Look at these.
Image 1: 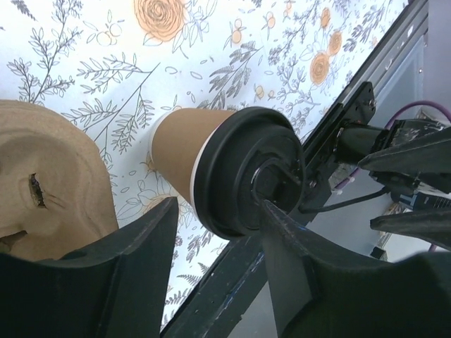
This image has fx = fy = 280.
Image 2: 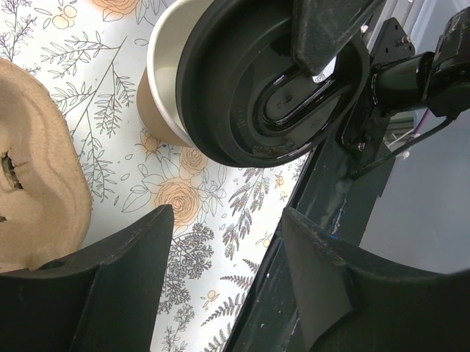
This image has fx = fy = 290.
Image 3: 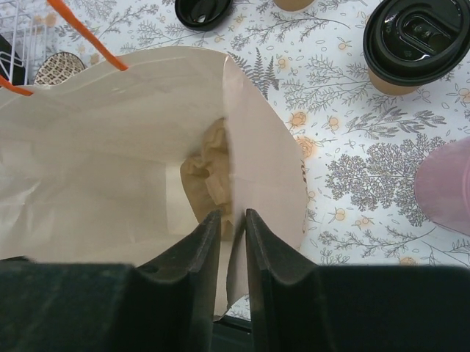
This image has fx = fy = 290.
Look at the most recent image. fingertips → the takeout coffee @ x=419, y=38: 23.8 cm.
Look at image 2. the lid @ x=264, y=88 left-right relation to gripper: Right.
